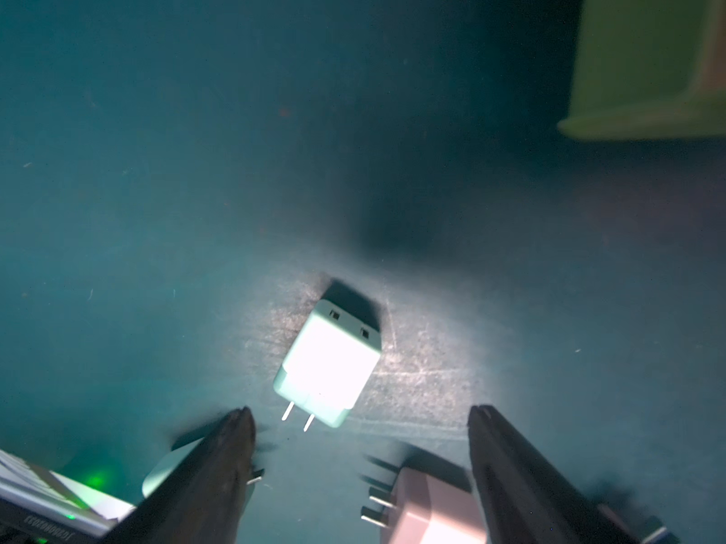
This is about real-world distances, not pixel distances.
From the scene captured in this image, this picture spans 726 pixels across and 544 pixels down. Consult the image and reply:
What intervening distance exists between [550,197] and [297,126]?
13.4cm

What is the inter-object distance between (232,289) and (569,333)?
18.6 centimetres

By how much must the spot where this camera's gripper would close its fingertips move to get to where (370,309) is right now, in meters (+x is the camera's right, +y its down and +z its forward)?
(0.007, -0.029, 0.075)

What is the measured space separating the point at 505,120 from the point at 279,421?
0.652ft

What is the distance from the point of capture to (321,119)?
15.7 cm

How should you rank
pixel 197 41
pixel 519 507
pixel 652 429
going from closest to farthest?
pixel 519 507
pixel 197 41
pixel 652 429

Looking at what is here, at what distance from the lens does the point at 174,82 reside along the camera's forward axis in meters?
0.16

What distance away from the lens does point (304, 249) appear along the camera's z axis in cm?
16.7

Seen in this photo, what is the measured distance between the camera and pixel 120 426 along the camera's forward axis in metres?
0.19

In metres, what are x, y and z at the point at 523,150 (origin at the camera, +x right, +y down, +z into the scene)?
(0.081, -0.057, 0.156)

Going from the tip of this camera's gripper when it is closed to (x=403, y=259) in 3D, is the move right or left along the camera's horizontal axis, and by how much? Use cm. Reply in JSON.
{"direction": "right", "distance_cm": 2.5}

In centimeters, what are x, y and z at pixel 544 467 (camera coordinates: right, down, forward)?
(4.3, 4.3, 7.5)

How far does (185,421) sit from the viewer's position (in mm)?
186

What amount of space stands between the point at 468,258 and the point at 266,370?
0.424 feet

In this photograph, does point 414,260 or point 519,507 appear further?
point 414,260

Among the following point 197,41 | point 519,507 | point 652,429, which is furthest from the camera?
point 652,429

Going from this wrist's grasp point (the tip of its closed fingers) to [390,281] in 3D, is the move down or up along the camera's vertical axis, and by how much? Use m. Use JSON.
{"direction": "up", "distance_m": 0.044}

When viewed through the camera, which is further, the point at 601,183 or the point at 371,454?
the point at 371,454

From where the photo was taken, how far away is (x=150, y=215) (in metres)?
0.17

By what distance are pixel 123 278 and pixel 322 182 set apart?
129 mm

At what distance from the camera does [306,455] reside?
186 mm

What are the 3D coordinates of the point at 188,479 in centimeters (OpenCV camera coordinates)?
(-4.0, 4.4, 6.8)

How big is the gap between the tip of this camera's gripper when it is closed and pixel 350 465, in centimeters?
10.8

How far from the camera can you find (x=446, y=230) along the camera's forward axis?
16.3 centimetres

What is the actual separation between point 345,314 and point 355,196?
0.193 ft

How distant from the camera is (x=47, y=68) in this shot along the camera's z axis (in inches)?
6.22

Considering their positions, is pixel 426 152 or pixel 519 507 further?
pixel 426 152
